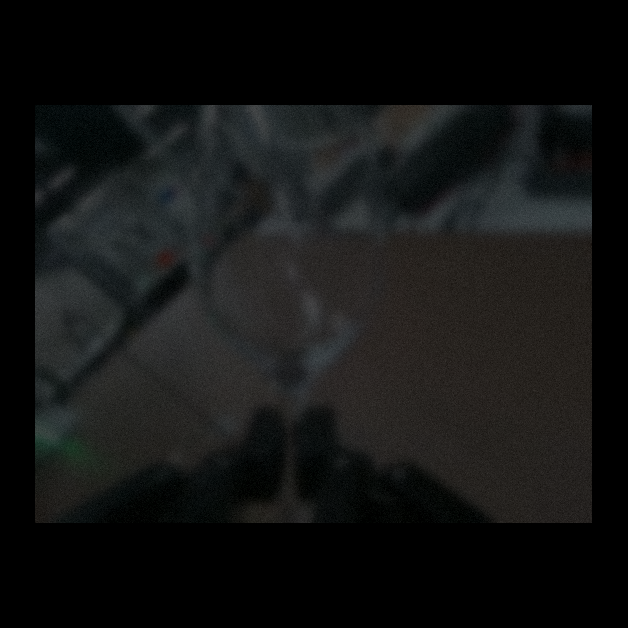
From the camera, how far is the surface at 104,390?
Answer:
127 centimetres
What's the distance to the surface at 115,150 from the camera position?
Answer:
465 centimetres
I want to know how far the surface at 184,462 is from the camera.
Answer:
49 centimetres
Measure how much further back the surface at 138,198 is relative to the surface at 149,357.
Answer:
384 centimetres
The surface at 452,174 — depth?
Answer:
59 centimetres
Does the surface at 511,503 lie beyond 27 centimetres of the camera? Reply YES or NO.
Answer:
NO
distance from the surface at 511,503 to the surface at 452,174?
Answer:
54 centimetres
